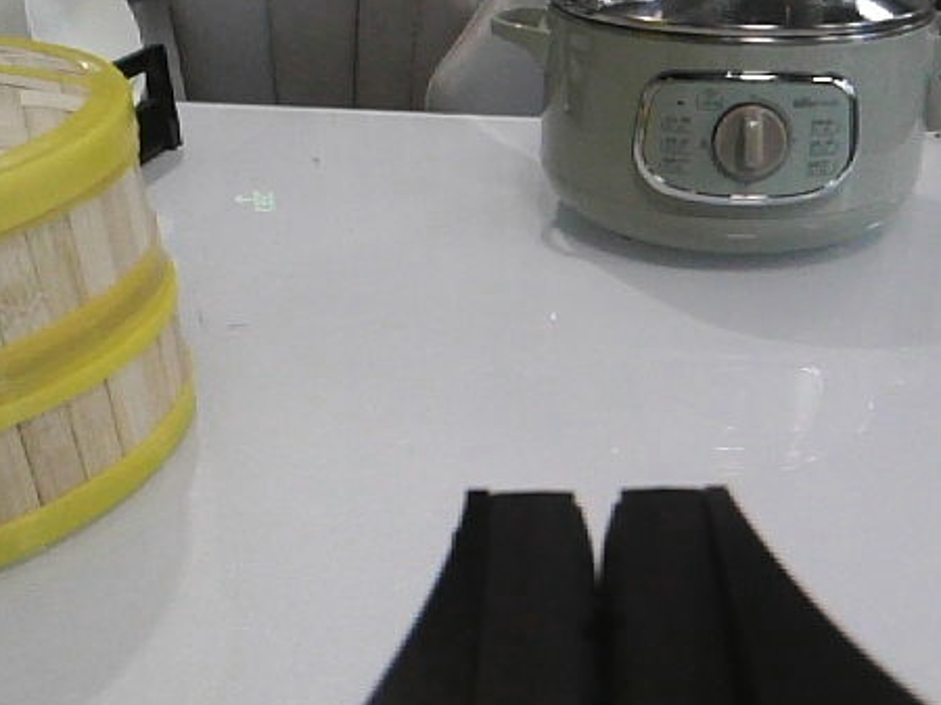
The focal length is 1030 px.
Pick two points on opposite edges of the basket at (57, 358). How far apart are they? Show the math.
Real span ≈ 20.2 cm
Opposite edges: (59, 49), (59, 536)
Span in pixels = 536 - 49 = 487 px
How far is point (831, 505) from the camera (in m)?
0.405
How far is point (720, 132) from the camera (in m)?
0.550
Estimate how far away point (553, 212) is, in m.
0.685
